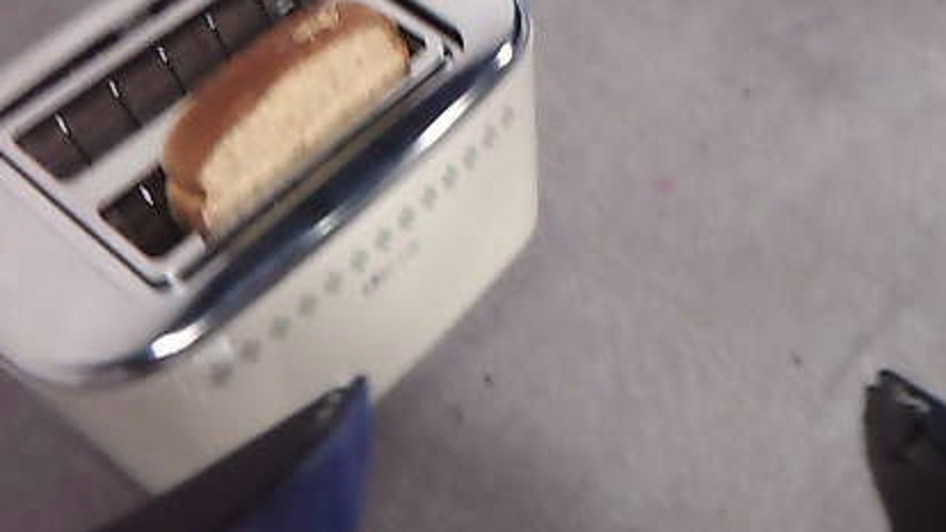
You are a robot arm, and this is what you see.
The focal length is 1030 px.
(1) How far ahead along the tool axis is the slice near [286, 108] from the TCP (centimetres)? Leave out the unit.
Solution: 27.1
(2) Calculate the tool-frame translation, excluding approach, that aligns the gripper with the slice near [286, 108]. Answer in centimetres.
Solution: 12.8 left and 3.5 down
